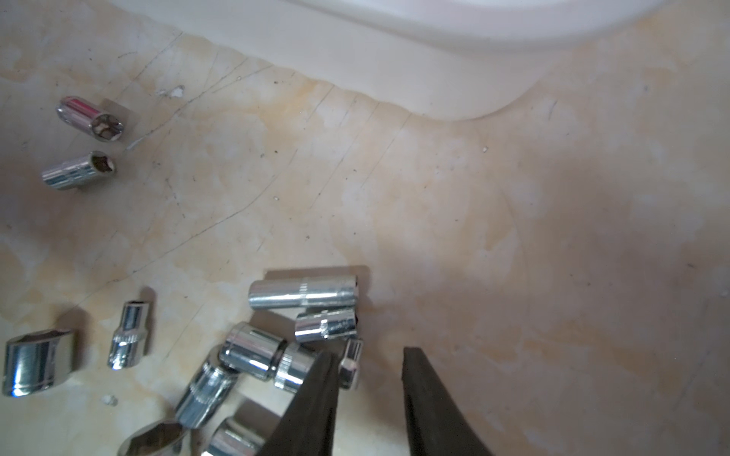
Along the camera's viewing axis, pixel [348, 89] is 0.121m out.
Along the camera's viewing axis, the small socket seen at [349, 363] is 0.108m out.
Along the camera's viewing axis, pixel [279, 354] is 0.106m out.
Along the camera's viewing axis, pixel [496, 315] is 0.110m out.
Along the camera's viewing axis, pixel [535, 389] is 0.107m out.
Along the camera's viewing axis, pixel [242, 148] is 0.125m out.
